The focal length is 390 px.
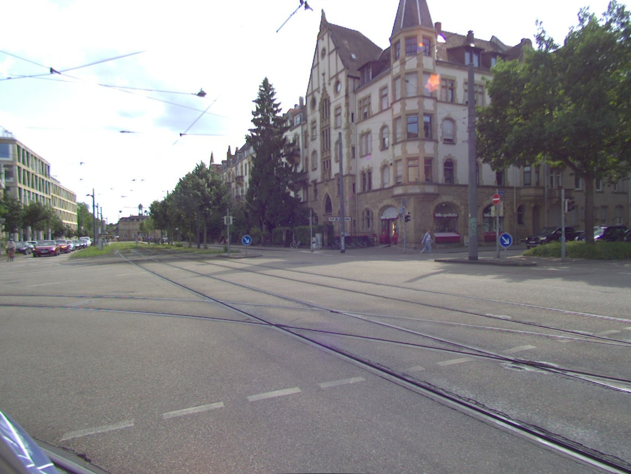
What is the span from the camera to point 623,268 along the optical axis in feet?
48.0

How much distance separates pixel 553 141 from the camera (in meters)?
18.3

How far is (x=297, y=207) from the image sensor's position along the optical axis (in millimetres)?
55348

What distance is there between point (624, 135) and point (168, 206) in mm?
49470

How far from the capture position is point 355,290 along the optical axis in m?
10.2

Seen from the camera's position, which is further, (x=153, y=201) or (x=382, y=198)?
(x=153, y=201)

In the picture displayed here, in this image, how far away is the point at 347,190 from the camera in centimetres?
4051

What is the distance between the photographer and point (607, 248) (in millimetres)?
19922

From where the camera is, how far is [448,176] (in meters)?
35.5

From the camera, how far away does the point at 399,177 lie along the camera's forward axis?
34.1 m

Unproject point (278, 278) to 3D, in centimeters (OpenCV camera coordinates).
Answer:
(-128, 138, 1360)

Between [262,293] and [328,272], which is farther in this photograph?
[328,272]

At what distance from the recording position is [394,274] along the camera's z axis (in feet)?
45.2

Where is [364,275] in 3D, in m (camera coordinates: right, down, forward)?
(1.71, 1.29, 13.50)

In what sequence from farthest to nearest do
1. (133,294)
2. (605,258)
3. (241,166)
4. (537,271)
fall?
(241,166) → (605,258) → (537,271) → (133,294)

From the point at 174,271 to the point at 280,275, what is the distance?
19.7 ft

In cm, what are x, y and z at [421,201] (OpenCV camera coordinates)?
(903, -293, 3321)

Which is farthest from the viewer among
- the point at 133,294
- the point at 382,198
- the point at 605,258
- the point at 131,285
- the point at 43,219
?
the point at 43,219

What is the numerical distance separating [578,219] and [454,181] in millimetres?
17020

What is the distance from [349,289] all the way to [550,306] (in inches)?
184

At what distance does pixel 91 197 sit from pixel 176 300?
60.6m

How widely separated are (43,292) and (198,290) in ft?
14.5

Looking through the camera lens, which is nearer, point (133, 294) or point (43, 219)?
point (133, 294)
